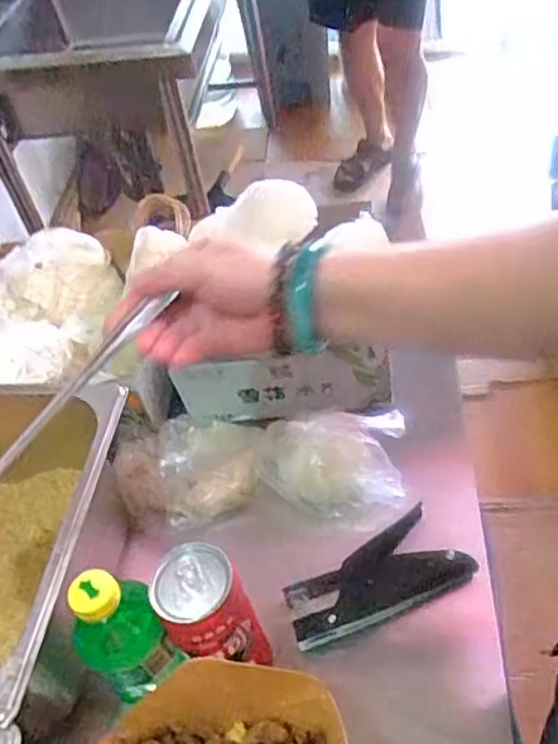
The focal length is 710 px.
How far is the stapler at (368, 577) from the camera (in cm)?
57.1
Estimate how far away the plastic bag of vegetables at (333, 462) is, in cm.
64.2
